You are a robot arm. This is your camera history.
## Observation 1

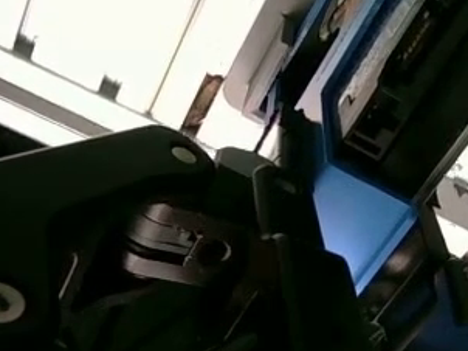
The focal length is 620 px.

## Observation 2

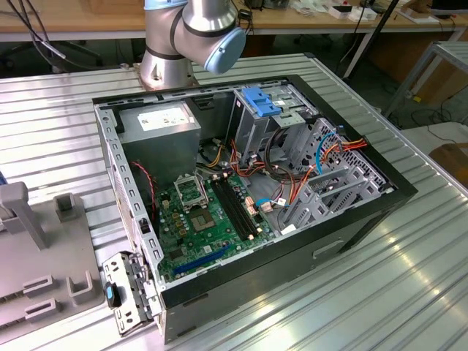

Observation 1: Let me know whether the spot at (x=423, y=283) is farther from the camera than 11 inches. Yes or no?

no

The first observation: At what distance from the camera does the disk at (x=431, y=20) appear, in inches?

4.7 inches

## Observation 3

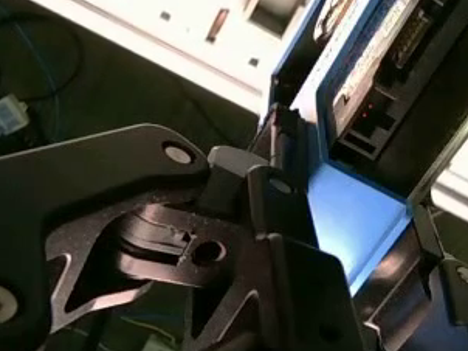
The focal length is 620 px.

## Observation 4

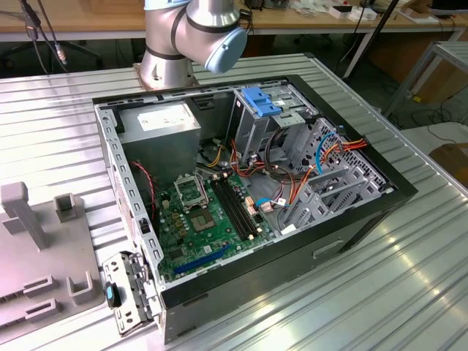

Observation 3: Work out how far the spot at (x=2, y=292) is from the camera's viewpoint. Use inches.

2.8 inches

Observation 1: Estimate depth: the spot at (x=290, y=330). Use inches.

3.0 inches

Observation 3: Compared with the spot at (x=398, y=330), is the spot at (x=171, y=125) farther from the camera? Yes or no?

yes

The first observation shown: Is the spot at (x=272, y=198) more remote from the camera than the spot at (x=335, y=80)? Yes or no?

no

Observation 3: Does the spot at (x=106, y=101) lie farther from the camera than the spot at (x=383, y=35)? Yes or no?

yes

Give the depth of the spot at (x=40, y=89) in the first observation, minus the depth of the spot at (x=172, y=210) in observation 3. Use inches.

7.4 inches

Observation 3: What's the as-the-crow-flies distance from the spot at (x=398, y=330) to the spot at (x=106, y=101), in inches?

54.7 inches

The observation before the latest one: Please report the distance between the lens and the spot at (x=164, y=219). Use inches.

4.1 inches

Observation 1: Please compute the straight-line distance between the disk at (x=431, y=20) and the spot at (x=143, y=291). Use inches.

3.0 inches

